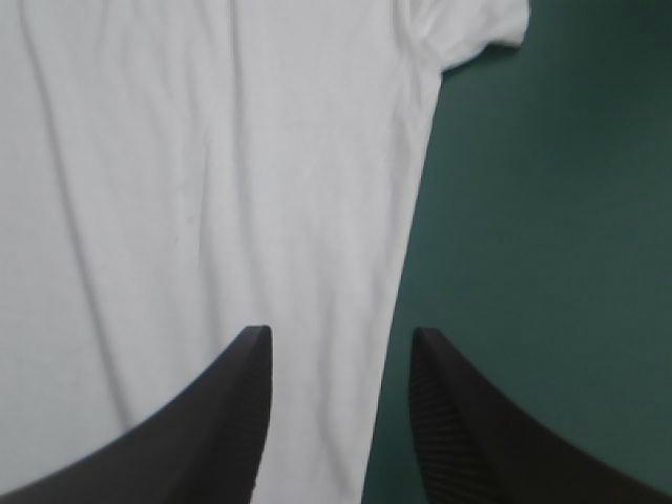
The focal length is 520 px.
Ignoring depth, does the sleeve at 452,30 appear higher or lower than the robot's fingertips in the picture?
higher
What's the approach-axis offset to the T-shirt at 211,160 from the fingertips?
24.4 centimeters
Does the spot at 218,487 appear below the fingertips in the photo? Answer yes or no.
yes
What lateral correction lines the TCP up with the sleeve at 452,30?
right by 8.1 centimeters
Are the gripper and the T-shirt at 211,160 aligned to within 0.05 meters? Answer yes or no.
no
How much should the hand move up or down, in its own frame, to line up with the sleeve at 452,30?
up by 7.3 centimeters
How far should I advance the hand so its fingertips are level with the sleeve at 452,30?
29.3 centimeters
